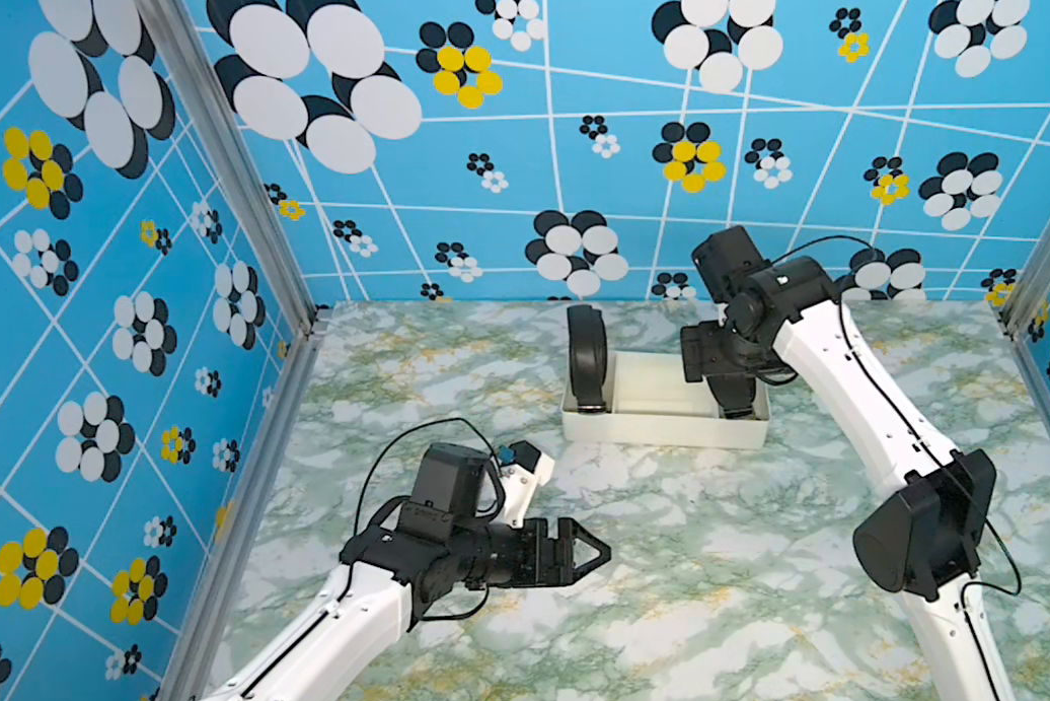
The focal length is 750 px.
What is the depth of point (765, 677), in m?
0.863
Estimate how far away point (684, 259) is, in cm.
119.6
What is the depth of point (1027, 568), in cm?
94.5
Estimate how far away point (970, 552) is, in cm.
64.3
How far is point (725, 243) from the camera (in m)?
0.762
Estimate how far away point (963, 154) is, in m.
1.043
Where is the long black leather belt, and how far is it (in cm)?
(589, 338), 97.0 cm
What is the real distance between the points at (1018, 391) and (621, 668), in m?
0.731
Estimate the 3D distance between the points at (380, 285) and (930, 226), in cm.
87.7
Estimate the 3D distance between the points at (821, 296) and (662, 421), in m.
0.390
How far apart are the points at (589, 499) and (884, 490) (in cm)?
47.1
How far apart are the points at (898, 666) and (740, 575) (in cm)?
20.6
